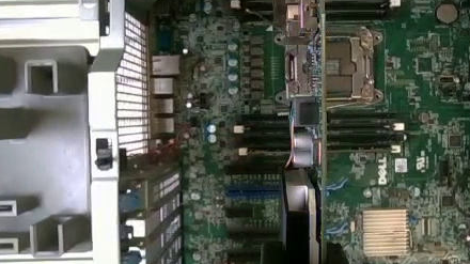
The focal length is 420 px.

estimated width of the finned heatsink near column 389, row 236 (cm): 4.5
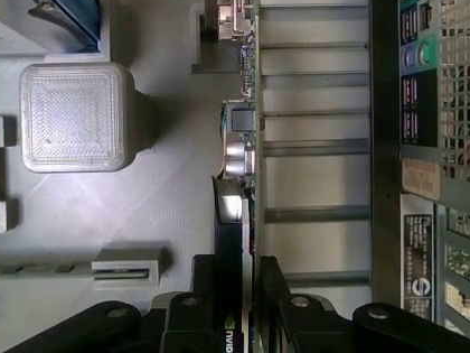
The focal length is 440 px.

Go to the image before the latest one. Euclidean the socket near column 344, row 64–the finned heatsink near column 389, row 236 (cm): 16.9
